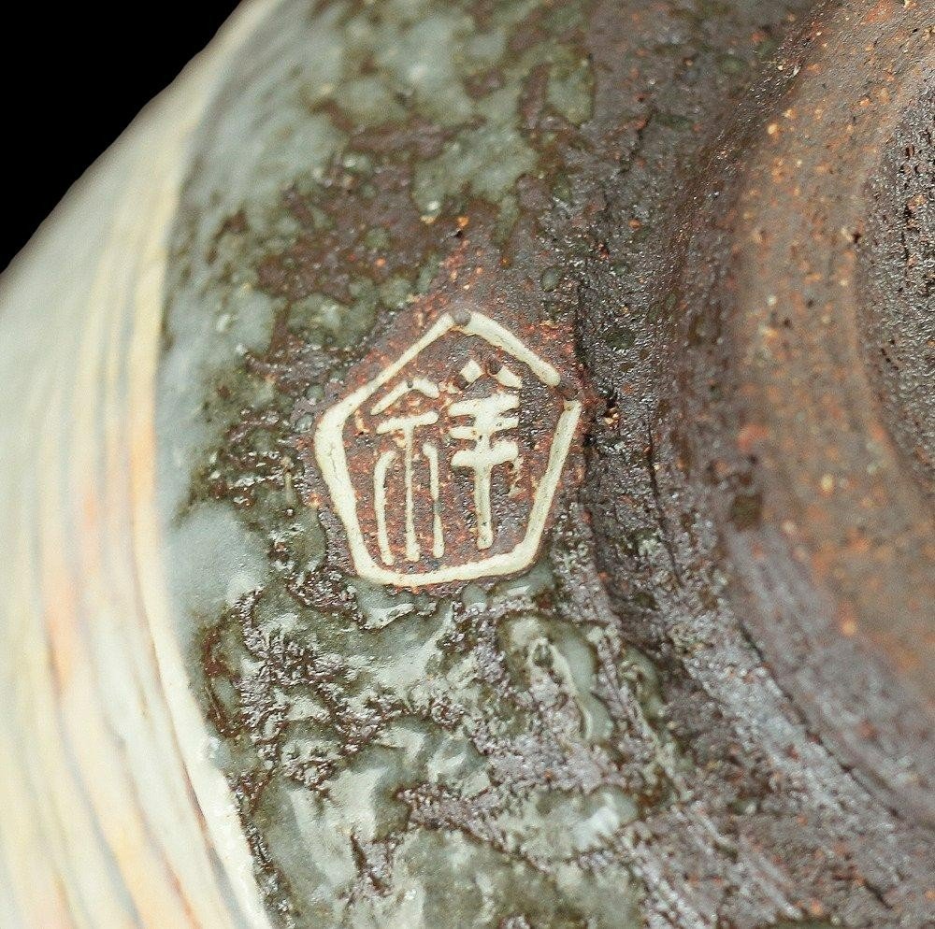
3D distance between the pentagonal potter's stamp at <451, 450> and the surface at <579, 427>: 0.005 m
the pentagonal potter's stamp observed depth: 0.071 m
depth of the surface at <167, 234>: 0.082 m
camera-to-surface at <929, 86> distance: 0.072 m
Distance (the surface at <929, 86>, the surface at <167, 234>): 0.034 m
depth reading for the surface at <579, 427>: 0.071 m
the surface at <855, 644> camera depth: 0.063 m
